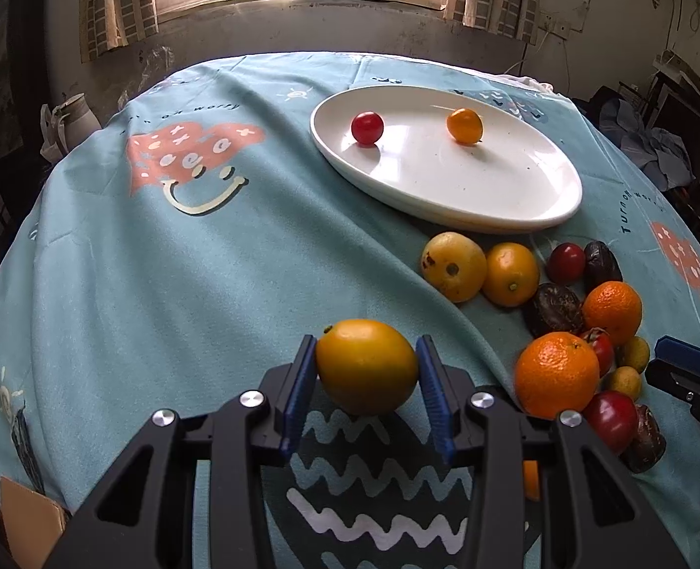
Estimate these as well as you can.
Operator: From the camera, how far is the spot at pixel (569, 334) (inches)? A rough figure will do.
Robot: 5 inches
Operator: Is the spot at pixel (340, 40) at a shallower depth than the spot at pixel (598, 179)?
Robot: no
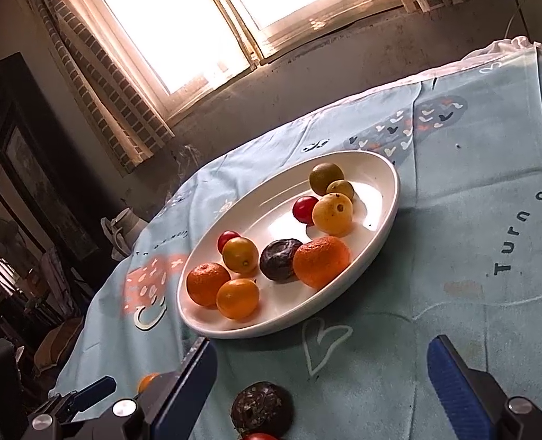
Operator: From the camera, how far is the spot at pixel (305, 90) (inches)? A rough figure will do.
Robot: 43 inches
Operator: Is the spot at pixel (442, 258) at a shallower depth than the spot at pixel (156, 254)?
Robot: yes
